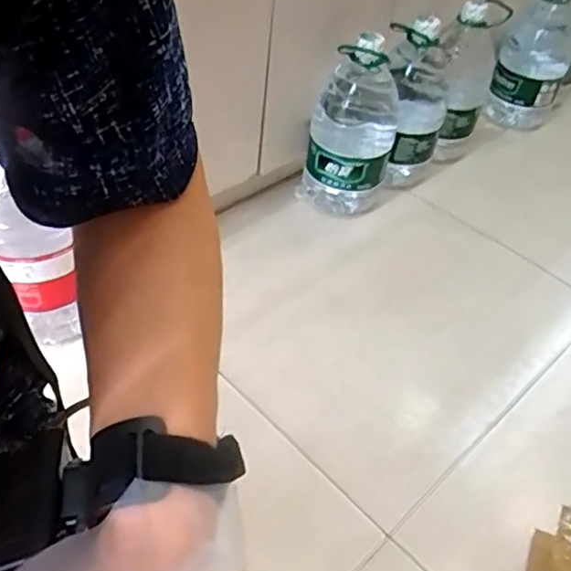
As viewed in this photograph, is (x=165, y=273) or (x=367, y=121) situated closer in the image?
(x=165, y=273)

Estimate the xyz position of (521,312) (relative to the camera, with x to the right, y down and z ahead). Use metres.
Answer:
(0.392, 0.045, 1.055)

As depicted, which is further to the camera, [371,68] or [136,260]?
[371,68]

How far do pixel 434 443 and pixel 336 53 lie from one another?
0.656 metres

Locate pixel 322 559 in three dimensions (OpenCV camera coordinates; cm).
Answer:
(4.3, 31.9, 74.1)

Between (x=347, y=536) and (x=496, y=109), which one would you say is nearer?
(x=347, y=536)

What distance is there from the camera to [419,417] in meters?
0.888

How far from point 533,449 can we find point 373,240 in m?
0.474

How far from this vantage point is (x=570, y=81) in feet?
4.733

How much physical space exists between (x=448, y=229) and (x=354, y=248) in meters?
0.195

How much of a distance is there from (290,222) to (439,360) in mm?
388

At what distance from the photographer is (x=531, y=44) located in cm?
139.6

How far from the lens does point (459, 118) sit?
126.6 cm

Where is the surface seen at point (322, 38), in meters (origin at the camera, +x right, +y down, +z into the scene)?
(0.064, -0.434, 1.073)

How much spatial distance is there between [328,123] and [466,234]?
33.7 cm

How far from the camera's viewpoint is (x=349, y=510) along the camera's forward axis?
770 mm

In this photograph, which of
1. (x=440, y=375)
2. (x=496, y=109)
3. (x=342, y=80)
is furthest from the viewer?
(x=496, y=109)

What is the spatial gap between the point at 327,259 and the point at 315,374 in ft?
0.889

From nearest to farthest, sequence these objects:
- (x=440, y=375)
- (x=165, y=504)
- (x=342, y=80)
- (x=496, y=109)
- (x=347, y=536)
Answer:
(x=165, y=504), (x=347, y=536), (x=440, y=375), (x=342, y=80), (x=496, y=109)

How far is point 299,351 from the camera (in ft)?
3.203

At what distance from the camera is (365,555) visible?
73.9 centimetres

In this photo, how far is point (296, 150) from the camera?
122.2 cm

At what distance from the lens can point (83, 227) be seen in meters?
0.327
